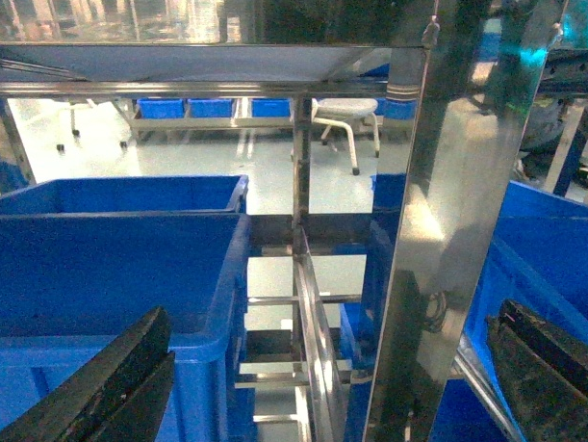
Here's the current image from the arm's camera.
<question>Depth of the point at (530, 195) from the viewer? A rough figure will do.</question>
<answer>85 centimetres</answer>
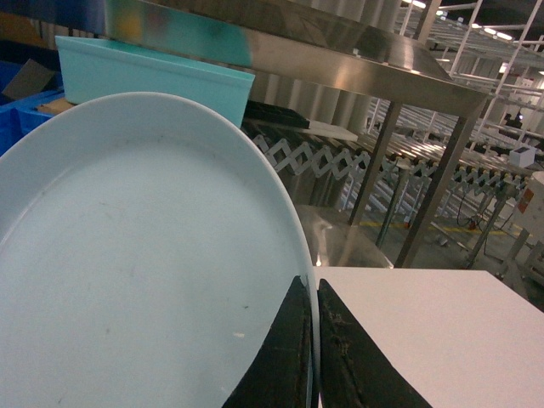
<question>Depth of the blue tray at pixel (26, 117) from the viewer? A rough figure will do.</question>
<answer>49 centimetres</answer>
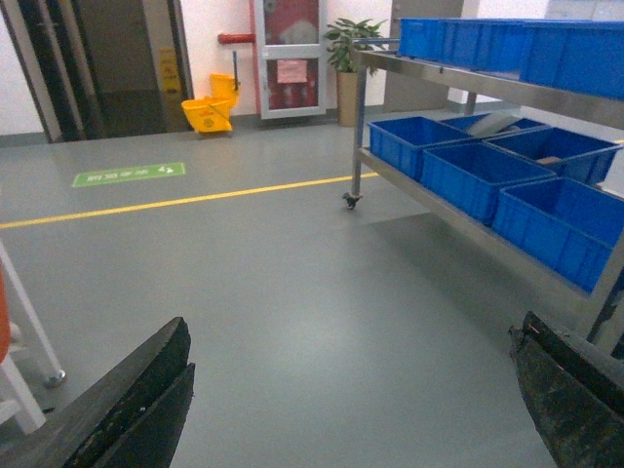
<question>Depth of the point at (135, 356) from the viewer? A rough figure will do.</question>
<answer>8 centimetres</answer>
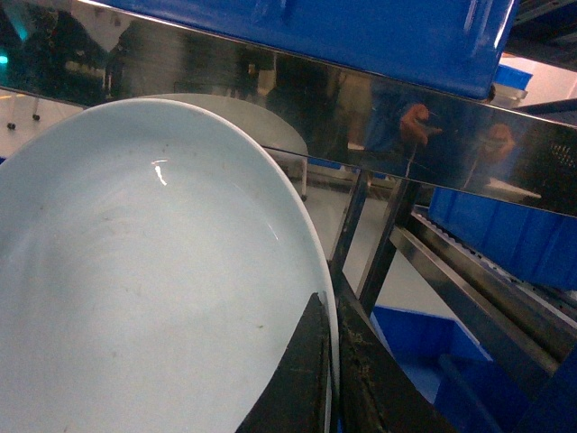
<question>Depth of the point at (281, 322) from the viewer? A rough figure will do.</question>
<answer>10 centimetres</answer>
